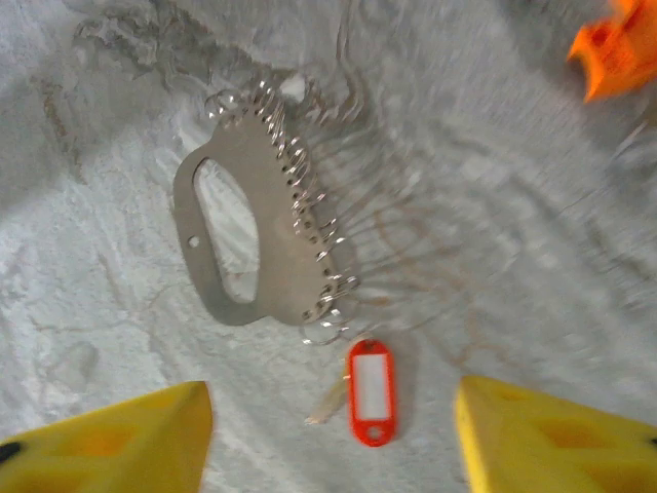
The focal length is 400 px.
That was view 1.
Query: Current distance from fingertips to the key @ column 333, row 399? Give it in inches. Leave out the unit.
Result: 4
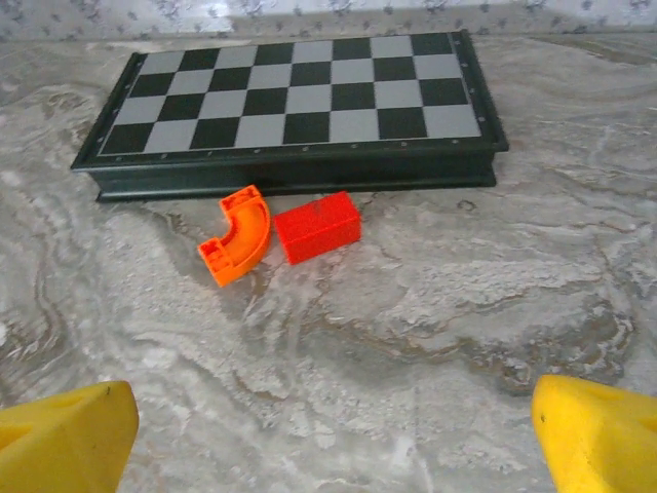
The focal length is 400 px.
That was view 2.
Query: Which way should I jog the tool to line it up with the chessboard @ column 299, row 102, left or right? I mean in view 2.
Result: left
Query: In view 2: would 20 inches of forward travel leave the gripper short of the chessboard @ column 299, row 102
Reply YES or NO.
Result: NO.
